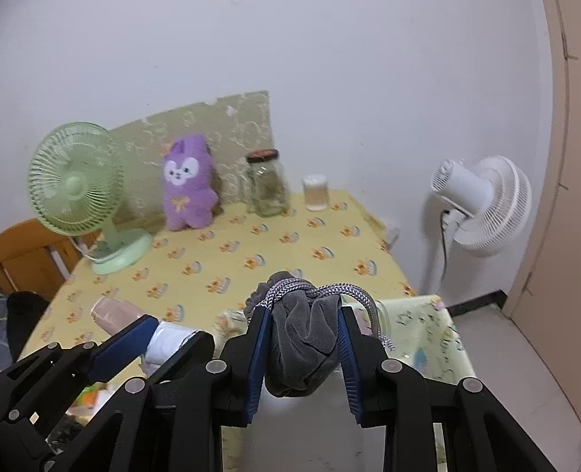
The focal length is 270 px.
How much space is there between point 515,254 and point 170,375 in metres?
1.357

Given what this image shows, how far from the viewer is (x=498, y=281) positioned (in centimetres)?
100.8

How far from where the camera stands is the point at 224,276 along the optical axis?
1.433ft

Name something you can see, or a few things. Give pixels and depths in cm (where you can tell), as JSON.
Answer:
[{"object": "white floor fan", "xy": [480, 204], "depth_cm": 55.7}, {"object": "grey drawstring pouch", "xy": [301, 339], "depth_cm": 11.0}, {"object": "silver-grey cord", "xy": [350, 291]}, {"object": "tissue pack", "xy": [168, 339], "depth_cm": 13.1}]

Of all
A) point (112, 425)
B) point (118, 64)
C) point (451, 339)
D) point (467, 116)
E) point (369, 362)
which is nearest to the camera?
point (112, 425)

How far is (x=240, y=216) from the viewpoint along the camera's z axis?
630 mm

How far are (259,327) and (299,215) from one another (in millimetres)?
505

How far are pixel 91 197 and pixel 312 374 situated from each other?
488 mm

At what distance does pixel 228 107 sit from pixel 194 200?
240 millimetres

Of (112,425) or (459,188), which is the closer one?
(112,425)

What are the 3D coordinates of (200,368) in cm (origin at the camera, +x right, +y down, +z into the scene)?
(-2.9, 4.1, 7.5)

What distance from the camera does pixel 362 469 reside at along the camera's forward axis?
0.159 metres

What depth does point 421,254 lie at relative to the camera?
862mm

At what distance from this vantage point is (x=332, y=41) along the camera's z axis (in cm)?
52.8

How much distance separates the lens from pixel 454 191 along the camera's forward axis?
56.1 centimetres

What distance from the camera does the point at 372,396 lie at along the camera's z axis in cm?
6.7

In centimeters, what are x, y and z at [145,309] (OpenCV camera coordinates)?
(-23.6, 11.6, 38.4)

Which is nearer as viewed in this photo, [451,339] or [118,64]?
[451,339]
